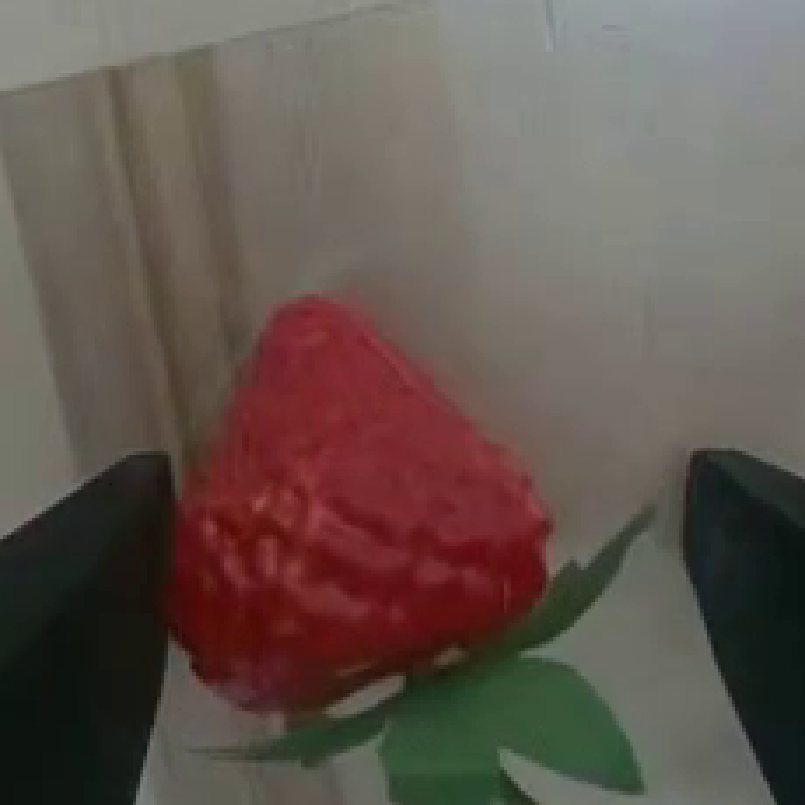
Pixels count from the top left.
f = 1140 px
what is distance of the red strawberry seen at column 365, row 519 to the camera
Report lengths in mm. Estimated at 94 mm.
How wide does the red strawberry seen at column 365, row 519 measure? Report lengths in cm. I'd say 3.2 cm.
